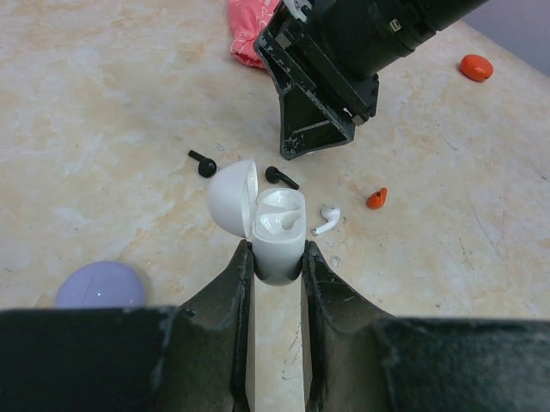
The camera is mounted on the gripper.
**Give me the depth of the spot at pixel 333,327. In inches, please. A rough figure will do.**
It's about 3 inches away.

**Estimate the camera's range to the spot at pixel 117,130. In inches, please. A rough figure will do.**
12 inches from the camera.

**Under 9 inches from the camera, the spot at pixel 226,145?**
no

**how far is it the spot at pixel 244,325 to the spot at pixel 117,130
In inches, please. A rough figure will do.**
Straight line: 10 inches.

**Could you estimate how far the spot at pixel 244,325 is from the camera? In inches, please. A rough figure will do.**
Depth: 4 inches.

**Tell me which of the spot at pixel 192,305 and the spot at pixel 532,360 is more distant from the lens.**
the spot at pixel 192,305

**distance from camera to the spot at pixel 349,186? In inches, please. A rough figure will do.**
Estimated at 13 inches.

